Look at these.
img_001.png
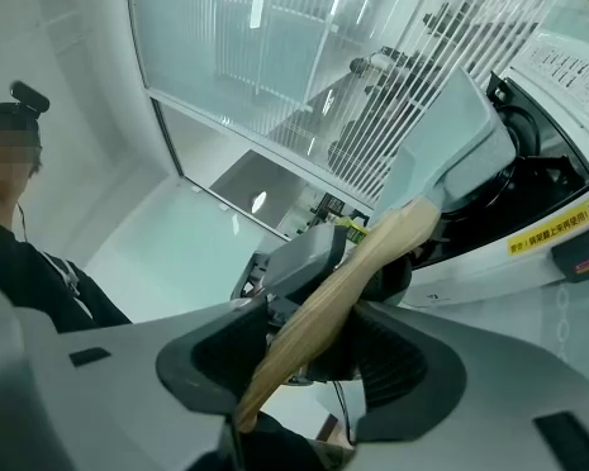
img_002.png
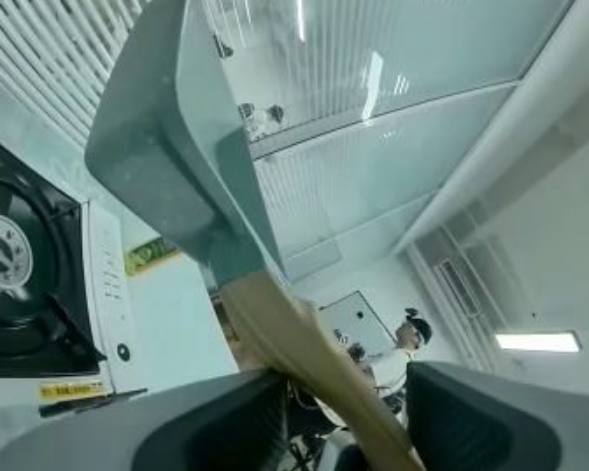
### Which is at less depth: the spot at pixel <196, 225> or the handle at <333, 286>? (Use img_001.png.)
It's the handle at <333, 286>.

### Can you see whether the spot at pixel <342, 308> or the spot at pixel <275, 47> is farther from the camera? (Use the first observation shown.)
I think the spot at pixel <275, 47>.

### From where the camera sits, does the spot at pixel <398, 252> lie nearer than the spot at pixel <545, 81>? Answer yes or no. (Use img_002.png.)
no

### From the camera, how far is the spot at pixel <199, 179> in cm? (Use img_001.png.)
Close to 176 centimetres.

